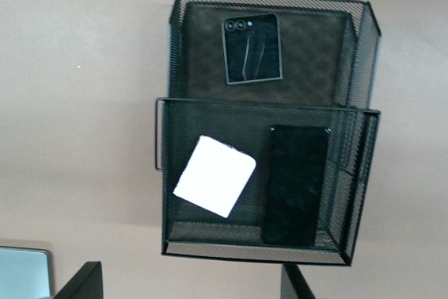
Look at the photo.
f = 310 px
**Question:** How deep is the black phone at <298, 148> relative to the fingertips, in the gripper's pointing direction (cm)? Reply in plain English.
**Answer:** Projected onto the approach axis, the distance from the fingertips to the black phone at <298, 148> comes to 21.0 centimetres.

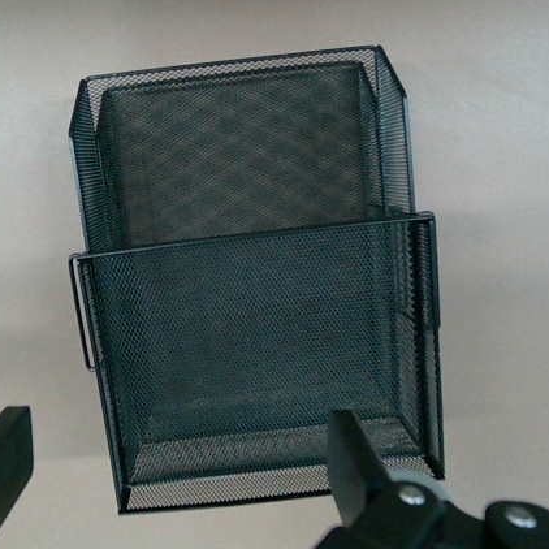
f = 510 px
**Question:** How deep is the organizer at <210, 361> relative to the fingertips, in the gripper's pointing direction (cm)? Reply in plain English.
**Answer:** Projected onto the approach axis, the distance from the fingertips to the organizer at <210, 361> comes to 32.3 centimetres.

